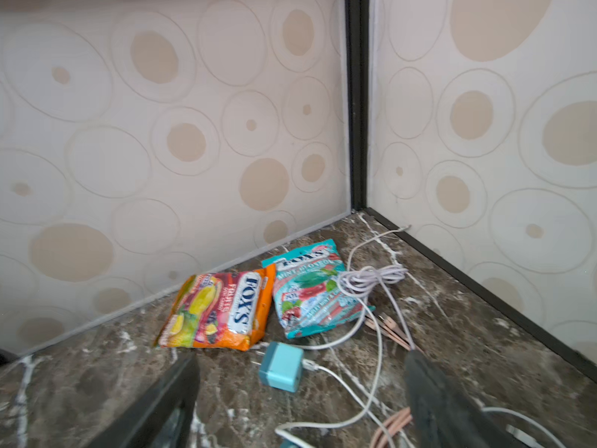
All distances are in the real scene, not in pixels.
> Estimate the distance that separates the point at x=497, y=25 and the point at x=559, y=267. No need to be exact.
Roughly 271 millimetres.
> What's the 3D distance the point at x=91, y=27 to the point at x=287, y=432? No need to be exact.
Roughly 498 millimetres.
> What's the depth to the point at x=499, y=360? No need to be exact.
Roughly 286 millimetres.
> Tell me the distance from the viewpoint to the point at x=590, y=386. No need to be exact.
Roughly 254 millimetres.
> How far does the point at x=497, y=25 lie from the point of view of this shot? No need to be exact.
Roughly 270 millimetres.
> Work out whether the point at x=91, y=27 or the point at x=287, y=432 is the more distant one.
The point at x=91, y=27.
> The point at x=590, y=386 from the point at x=499, y=360, distance? No need to be exact.
Roughly 77 millimetres.
